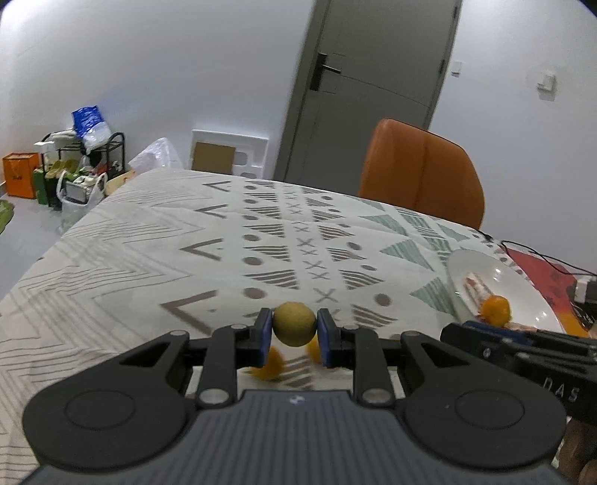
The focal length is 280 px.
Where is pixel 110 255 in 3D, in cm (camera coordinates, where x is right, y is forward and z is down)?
(-17.7, 22.1, 0.6)

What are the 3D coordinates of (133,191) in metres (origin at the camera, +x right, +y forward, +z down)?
(-0.228, 0.335, -0.081)

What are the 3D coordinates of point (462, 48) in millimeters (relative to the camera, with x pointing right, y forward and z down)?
(991, 1099, -1197)

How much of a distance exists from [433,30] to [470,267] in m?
1.711

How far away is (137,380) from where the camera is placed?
0.059 m

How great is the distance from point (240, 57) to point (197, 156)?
0.627 metres

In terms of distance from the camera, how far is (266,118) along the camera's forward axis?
4.751ft

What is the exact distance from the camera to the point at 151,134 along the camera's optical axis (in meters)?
1.410

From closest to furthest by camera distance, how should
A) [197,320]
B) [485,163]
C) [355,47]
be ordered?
1. [197,320]
2. [485,163]
3. [355,47]

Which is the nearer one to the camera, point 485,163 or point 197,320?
point 197,320

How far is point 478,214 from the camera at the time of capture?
0.733 m

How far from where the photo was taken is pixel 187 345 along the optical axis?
0.293 feet

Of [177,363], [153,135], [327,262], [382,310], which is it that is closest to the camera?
[177,363]

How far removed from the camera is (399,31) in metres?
1.168

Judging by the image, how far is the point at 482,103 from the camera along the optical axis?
1.026 m

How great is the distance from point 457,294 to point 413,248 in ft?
0.453

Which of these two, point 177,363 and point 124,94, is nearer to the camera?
point 177,363

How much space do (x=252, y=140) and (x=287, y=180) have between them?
330 mm

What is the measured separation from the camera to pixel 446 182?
0.748 meters

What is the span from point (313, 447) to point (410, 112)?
1.805 metres

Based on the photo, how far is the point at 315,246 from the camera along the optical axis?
12.39 inches

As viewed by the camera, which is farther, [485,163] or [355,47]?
[355,47]

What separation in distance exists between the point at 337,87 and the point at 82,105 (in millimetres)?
1623
